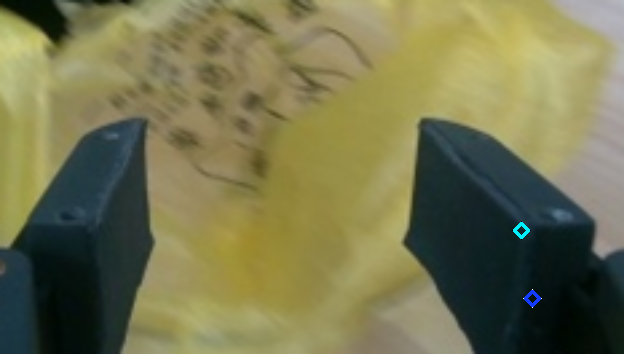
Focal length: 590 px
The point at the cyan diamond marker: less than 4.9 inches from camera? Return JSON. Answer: {"answer": true}
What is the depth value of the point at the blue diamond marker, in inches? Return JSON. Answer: {"answer_in": 3.1}
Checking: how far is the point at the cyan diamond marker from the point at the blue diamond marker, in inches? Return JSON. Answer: {"answer_in": 0.4}
